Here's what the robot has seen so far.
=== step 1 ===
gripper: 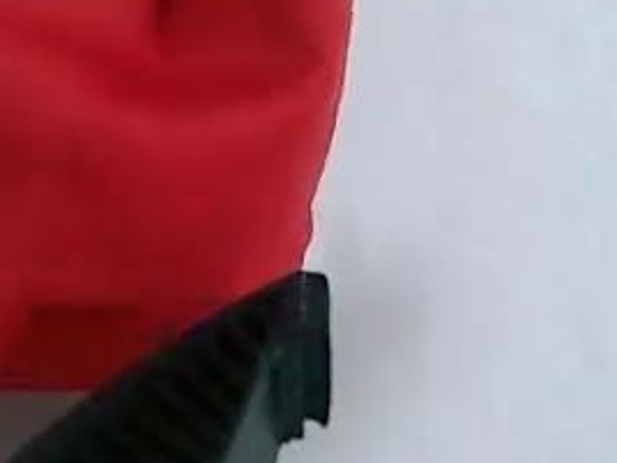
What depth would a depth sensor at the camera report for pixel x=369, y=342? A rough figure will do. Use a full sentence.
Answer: Looking through the camera, pixel x=369, y=342 is about 18 cm away.
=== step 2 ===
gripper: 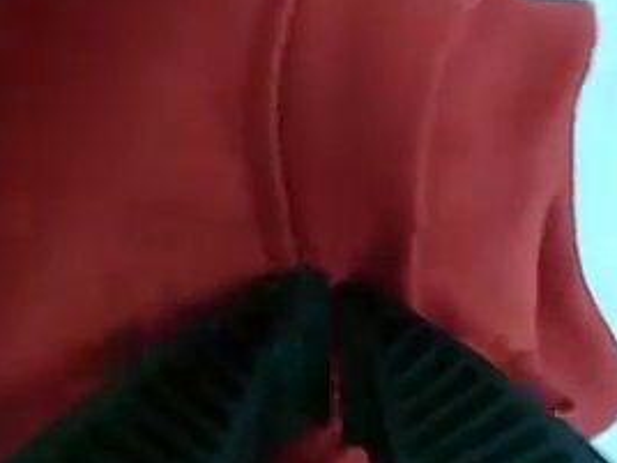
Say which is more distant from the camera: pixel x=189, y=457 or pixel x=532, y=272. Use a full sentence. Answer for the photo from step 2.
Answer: Of pixel x=189, y=457 and pixel x=532, y=272, the one farther from the camera is pixel x=532, y=272.
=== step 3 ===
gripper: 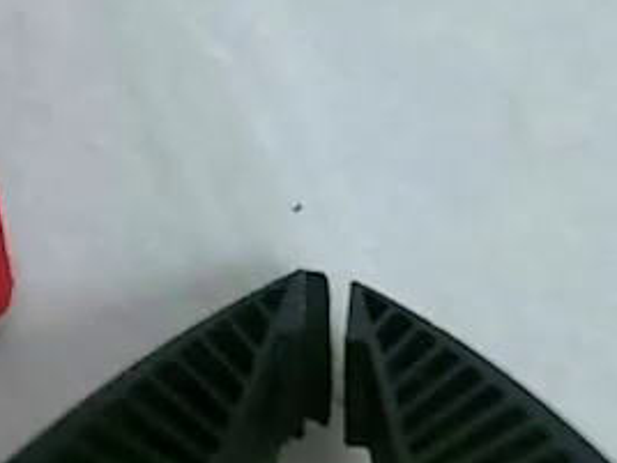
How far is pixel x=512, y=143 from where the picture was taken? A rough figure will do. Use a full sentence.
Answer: The camera depth at pixel x=512, y=143 is 13 cm.
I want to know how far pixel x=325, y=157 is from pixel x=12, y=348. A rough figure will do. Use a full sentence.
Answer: The actual distance between pixel x=325, y=157 and pixel x=12, y=348 is close to 5 cm.
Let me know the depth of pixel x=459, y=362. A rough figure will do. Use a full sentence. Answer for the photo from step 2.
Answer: Pixel x=459, y=362 is at a depth of 11 cm.
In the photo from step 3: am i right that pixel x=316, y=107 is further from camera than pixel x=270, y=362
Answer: Yes.
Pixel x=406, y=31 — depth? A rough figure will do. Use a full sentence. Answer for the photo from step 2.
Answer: From where the picture was taken, pixel x=406, y=31 is about 12 cm away.
